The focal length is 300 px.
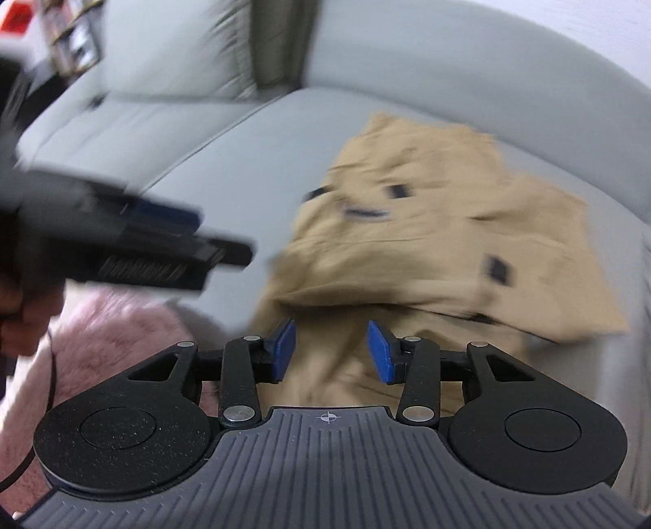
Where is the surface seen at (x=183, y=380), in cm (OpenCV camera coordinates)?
(-3.9, 2.8, 7.0)

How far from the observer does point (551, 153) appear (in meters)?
0.43

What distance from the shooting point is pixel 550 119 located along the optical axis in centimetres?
40.0

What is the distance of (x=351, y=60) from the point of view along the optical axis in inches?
21.57

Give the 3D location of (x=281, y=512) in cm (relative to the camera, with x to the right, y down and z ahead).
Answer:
(-0.8, 3.7, 3.6)

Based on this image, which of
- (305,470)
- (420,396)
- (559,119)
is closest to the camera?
(305,470)

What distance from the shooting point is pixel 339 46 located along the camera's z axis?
54.4cm

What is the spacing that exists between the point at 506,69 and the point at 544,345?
1.613ft

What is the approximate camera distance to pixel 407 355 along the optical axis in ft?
0.31

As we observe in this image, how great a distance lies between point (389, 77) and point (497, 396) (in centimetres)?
64.4

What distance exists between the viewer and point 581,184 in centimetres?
41.3

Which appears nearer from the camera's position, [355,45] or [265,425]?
[265,425]

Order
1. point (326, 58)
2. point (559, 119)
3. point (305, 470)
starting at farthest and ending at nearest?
point (326, 58), point (559, 119), point (305, 470)

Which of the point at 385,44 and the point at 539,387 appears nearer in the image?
the point at 539,387

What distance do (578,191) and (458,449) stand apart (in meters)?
0.60

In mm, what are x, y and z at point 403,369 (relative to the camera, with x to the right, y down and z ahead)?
(23, 30, 91)

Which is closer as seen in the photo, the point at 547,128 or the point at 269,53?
the point at 547,128

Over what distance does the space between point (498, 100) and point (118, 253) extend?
616mm

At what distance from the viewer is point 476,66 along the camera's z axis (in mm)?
428

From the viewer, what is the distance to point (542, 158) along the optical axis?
44.7 centimetres

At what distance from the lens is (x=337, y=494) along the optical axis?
4.0 cm

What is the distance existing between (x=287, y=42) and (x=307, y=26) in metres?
0.07
